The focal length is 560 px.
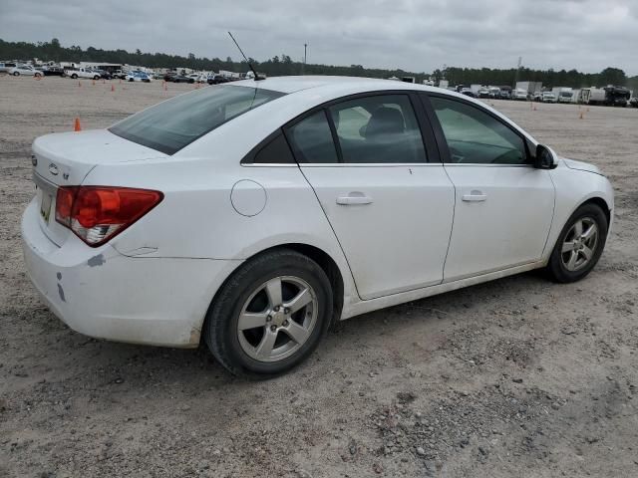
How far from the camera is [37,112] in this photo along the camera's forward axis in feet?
59.6

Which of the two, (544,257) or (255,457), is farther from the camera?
(544,257)

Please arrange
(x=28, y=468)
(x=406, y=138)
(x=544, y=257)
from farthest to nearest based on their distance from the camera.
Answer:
(x=544, y=257) → (x=406, y=138) → (x=28, y=468)

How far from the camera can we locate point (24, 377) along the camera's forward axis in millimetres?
3064

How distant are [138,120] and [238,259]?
1.44 metres

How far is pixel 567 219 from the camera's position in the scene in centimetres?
450

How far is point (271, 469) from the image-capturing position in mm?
2473

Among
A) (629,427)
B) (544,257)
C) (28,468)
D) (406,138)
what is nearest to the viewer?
(28,468)

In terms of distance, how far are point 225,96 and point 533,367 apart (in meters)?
2.56

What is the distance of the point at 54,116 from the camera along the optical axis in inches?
677

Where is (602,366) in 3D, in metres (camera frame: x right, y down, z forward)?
(1.76, 0.80, 3.46)

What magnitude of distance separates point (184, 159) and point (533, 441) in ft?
7.27

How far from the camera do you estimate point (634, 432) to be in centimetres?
283

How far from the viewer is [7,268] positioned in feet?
14.9

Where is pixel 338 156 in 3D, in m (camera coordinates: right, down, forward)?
(0.11, -0.48, 3.24)

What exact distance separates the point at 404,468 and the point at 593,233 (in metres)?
3.23

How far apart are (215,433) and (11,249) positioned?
334 centimetres

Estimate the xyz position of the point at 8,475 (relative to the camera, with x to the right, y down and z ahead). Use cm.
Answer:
(-131, 100, 236)

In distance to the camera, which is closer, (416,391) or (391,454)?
(391,454)

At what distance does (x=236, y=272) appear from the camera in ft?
9.30

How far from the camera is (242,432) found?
271 cm

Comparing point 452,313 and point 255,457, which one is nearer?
point 255,457

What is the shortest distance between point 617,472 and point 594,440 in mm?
221
